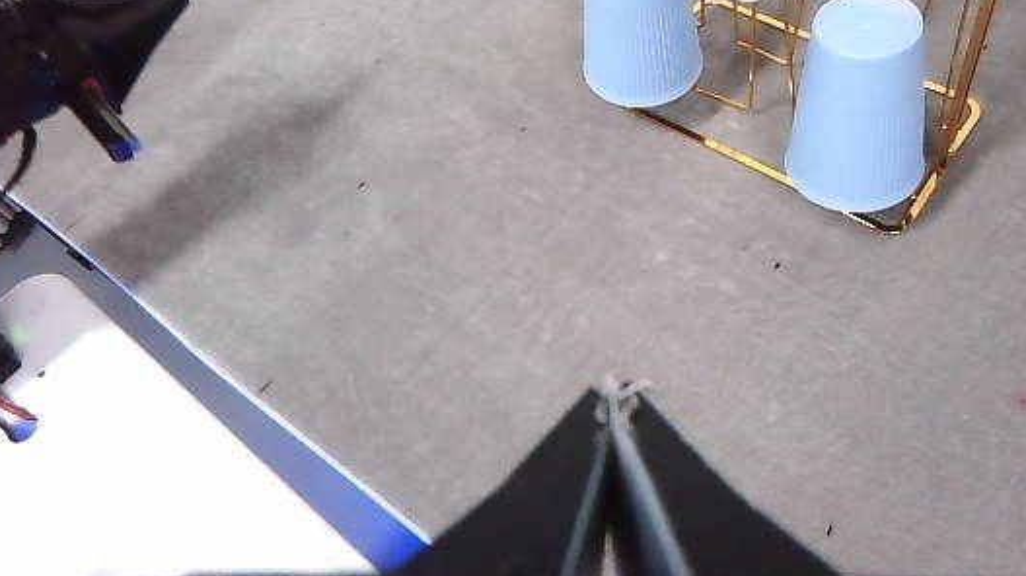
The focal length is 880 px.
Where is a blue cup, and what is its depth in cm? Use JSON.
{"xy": [641, 47], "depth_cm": 53.6}
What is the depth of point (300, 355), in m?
0.55
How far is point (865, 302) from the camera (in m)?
0.53
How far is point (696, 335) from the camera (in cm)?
53.3
